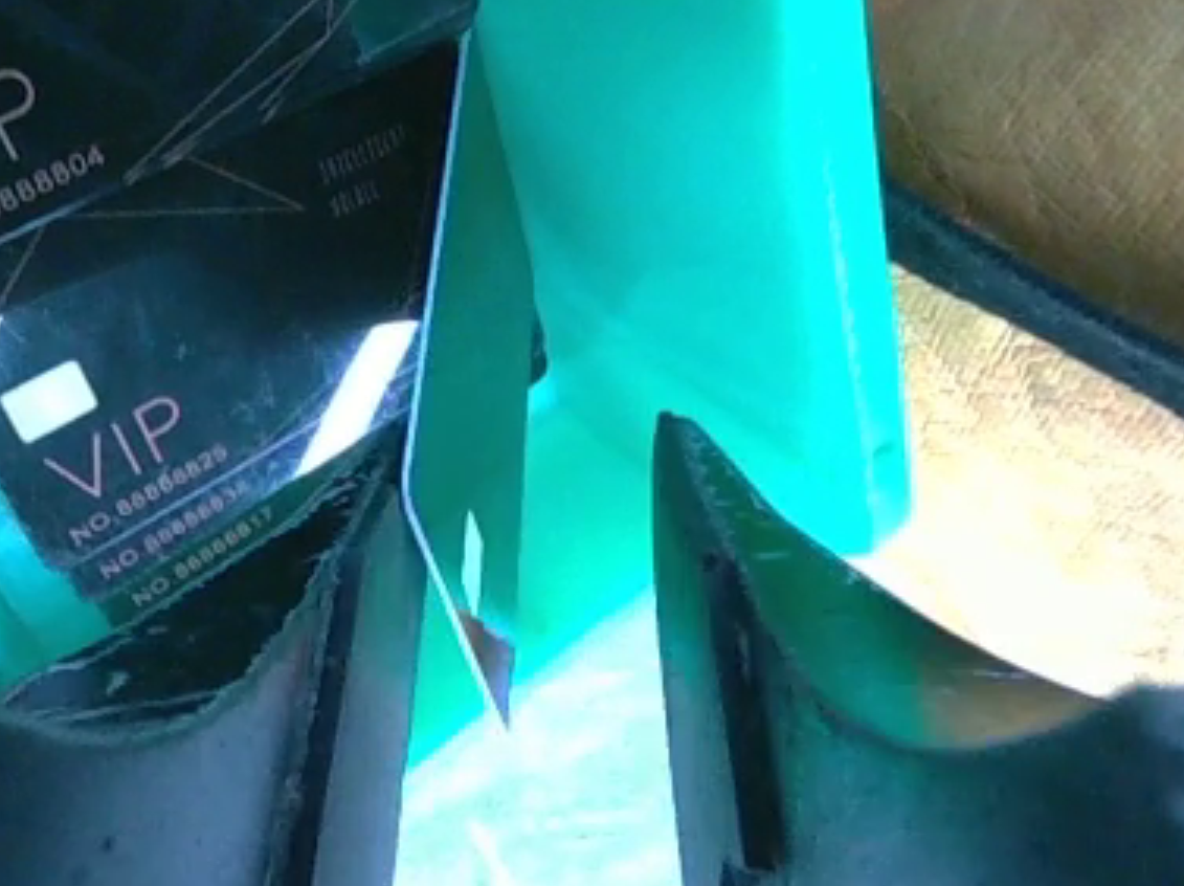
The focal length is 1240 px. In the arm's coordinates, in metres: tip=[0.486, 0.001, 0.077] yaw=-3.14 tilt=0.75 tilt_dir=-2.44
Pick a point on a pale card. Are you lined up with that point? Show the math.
Pale card: pixel (472, 441)
Going straight down, the gripper lands at: (474, 403)
Offset right in the picture ≈ -0.005 m
Offset up in the picture ≈ 0.000 m
Picture right, in the arm's axes = (cos(yaw), sin(yaw)) = (cos(-3.14), sin(-3.14)) = (-1.000, -0.002)
Picture up, in the arm's axes = (-sin(yaw), cos(yaw)) = (0.002, -1.000)
Move = offset right × picture right + offset up × picture up = -0.005 × (-1.000, -0.002) + 0.000 × (0.002, -1.000) = (0.005, 0.000) m
Goal = tip + move = (0.486, 0.001) + (0.005, 0.000) = (0.491, 0.001) m
Length of the move = √(0.005² + 0.000²) = 0.005 m
Lined up (within 0.02 m)? 0.005 < 0.02, so yes
